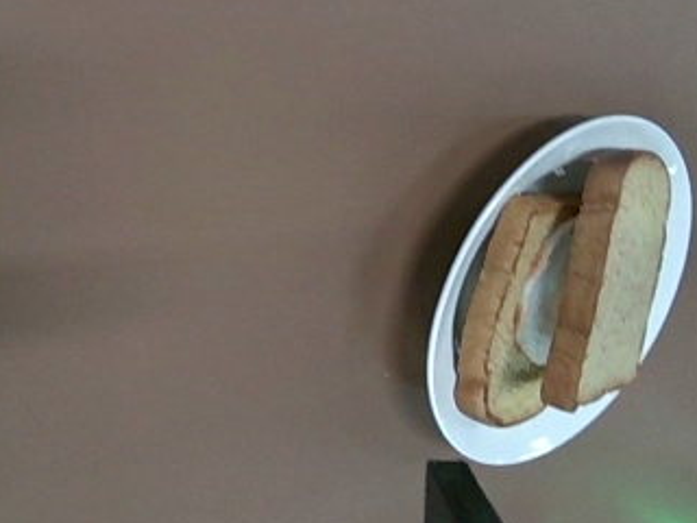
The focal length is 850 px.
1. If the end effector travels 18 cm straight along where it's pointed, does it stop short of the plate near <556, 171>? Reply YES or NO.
YES
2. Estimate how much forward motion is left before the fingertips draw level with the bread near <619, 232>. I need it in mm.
about 279 mm
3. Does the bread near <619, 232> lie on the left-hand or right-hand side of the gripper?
right
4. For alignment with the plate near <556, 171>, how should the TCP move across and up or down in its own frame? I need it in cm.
right by 19.0 cm, up by 3.0 cm
